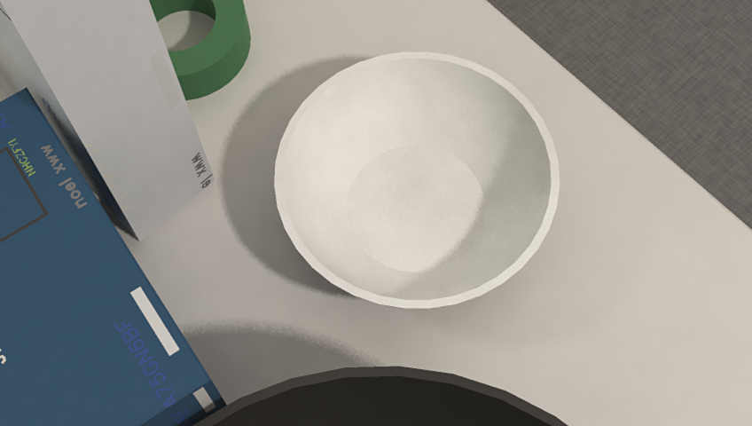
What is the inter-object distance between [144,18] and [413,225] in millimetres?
138

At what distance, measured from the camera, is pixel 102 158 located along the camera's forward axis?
1.175ft

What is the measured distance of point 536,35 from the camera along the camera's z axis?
57.18 inches

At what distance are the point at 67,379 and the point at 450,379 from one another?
0.359 feet

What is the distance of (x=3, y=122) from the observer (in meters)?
0.343

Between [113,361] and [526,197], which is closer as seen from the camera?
[113,361]

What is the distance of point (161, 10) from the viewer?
45.6 cm

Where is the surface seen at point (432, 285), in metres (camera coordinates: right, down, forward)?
(0.020, 0.026, 0.398)

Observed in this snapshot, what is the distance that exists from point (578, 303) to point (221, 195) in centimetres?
14.3

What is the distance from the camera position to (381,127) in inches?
16.75

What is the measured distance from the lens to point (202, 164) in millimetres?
412

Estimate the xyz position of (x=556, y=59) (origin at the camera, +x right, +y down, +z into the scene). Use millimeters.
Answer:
(237, -202, 1437)

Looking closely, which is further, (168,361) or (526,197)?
(526,197)

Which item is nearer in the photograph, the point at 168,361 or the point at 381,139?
the point at 168,361

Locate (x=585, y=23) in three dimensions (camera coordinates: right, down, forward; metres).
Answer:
(0.279, -0.252, 1.458)

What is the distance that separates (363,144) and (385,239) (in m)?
0.039

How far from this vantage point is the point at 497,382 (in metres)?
0.393

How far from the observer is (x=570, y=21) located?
1.460 meters

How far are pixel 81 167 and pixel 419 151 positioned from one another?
0.128 m

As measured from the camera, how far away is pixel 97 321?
1.034 ft

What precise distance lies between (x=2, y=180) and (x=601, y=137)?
227 millimetres
